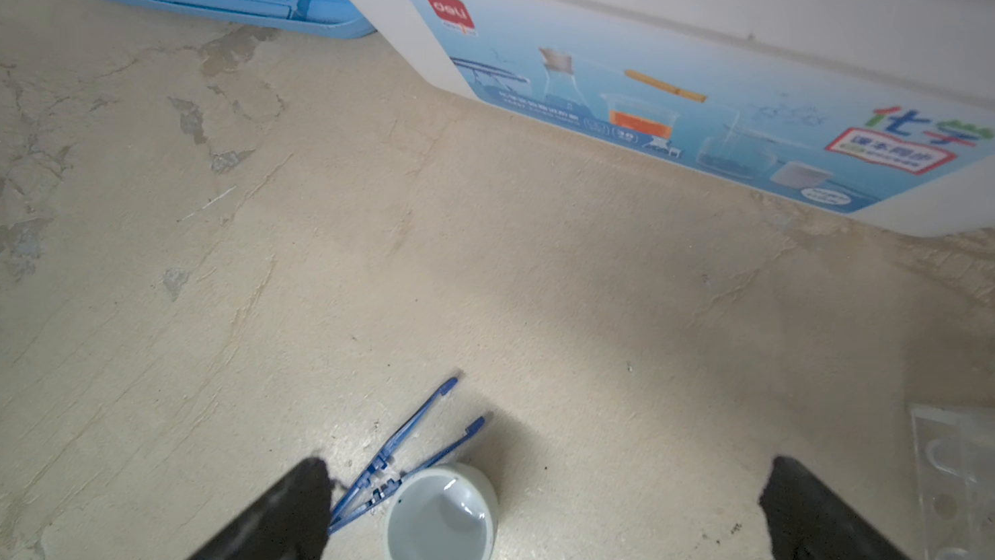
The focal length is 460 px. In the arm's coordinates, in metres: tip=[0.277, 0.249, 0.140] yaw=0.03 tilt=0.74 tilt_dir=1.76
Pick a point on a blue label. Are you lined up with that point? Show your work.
Blue label: pixel (679, 107)
Spot straight below the gripper: (582, 418)
Error right in the picture ≈ 0.041 m
Error up in the picture ≈ 0.105 m
Picture right, in the arm's axes = (cos(yaw), sin(yaw)) = (cos(0.03), sin(0.03)) = (1.000, 0.030)
Picture up, in the arm's axes = (-sin(yaw), cos(yaw)) = (-0.030, 1.000)
Move = error right × picture right + error up × picture up = 0.041 × (1.000, 0.030) + 0.105 × (-0.030, 1.000) = (0.038, 0.106) m
New position = tip + move = (0.277, 0.249) + (0.038, 0.106) = (0.315, 0.355) m
Length of the move = √(0.038² + 0.106²) = 0.113 m
Lined up (within 0.02 m)? 0.113 ≥ 0.02, so no
